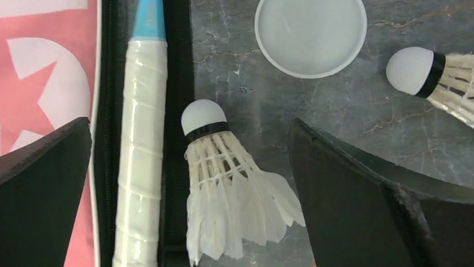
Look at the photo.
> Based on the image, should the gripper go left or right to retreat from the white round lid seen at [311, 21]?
left
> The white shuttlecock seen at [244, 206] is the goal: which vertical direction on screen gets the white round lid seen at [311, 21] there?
down
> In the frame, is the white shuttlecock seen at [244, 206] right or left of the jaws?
right
